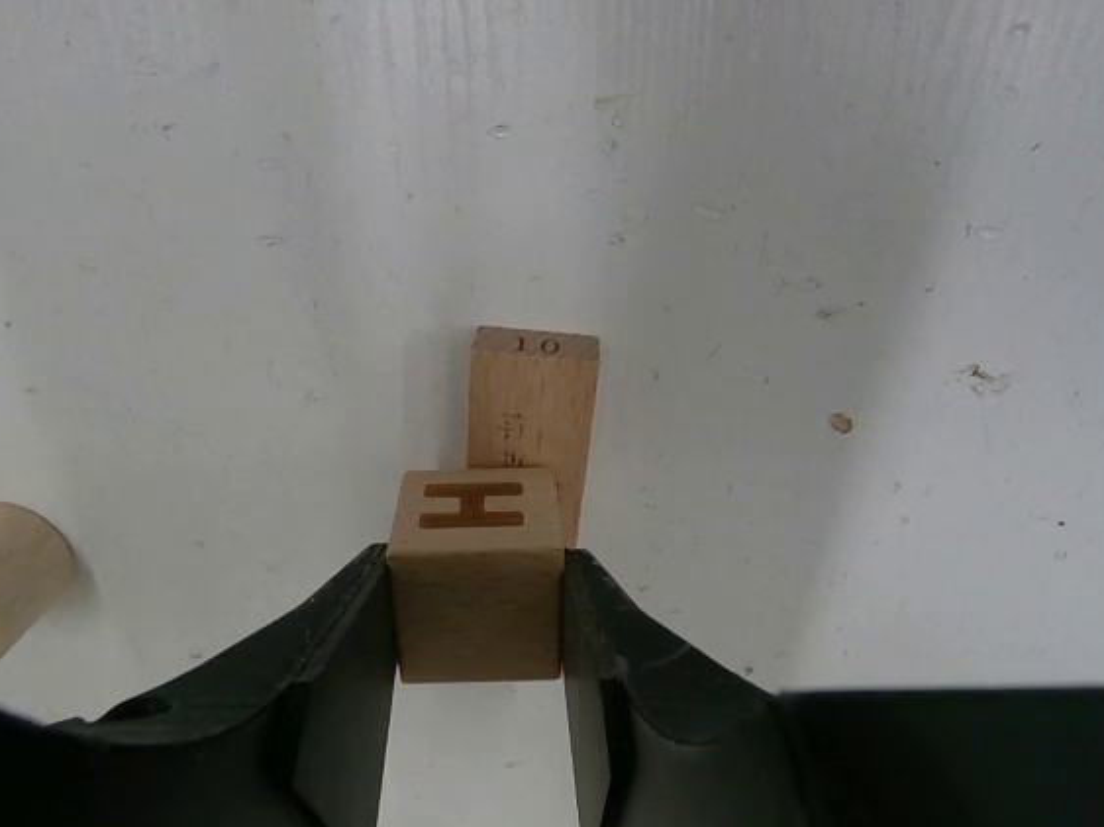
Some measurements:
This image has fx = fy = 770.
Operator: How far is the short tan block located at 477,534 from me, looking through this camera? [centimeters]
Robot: Approximately 13.5 centimeters
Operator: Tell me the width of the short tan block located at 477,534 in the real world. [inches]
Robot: Approximately 1.1 inches
